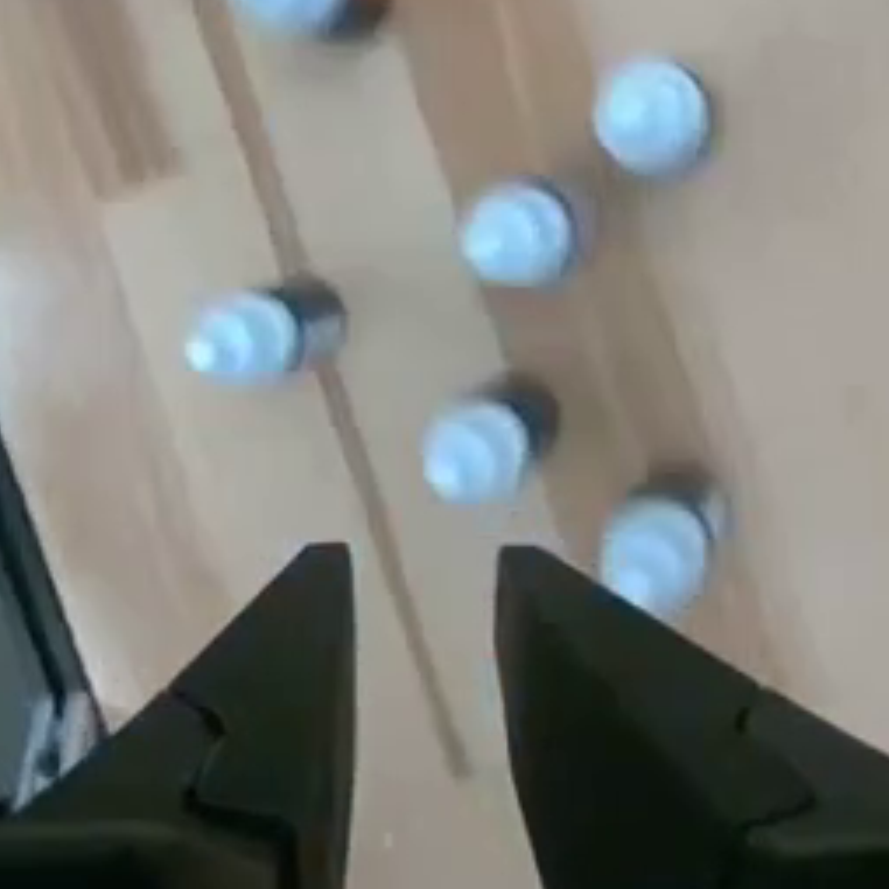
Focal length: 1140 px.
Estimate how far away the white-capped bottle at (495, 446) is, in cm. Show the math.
Physical size: about 2.1 cm
Edges: (451, 402), (528, 479)
Apparent size = sqrt((528 - 451)^2 + (479 - 402)^2) = 109 px
Depth = focal length * physical size / apparent size = 1140 * 2.1 / 109 = 22.0 cm
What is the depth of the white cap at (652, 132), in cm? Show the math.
Physical size: about 1.9 cm
Edges: (652, 61), (652, 176)
Apparent size = 176 - 61 = 115 px
Depth = focal length * physical size / apparent size = 1140 * 1.9 / 115 = 18.8 cm
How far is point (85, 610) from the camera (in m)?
0.309
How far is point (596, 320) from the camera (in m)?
0.234
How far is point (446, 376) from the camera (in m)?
0.251
